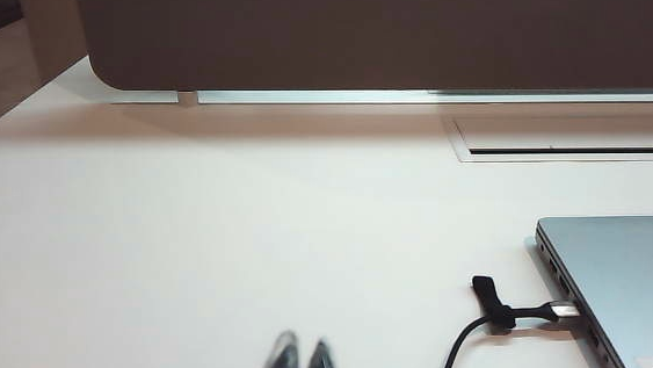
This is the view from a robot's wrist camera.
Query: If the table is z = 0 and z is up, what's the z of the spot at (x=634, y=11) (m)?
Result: 0.116m
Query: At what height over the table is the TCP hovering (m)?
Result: 0.164m
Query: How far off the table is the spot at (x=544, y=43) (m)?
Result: 0.079m
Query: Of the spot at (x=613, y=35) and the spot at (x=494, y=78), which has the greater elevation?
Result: The spot at (x=613, y=35)
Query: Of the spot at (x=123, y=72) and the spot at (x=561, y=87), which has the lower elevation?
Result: The spot at (x=561, y=87)
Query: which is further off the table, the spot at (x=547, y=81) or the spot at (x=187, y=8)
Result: The spot at (x=187, y=8)
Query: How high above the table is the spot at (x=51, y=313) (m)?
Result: 0.000m
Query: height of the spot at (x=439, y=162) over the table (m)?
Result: 0.000m
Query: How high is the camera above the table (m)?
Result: 0.241m
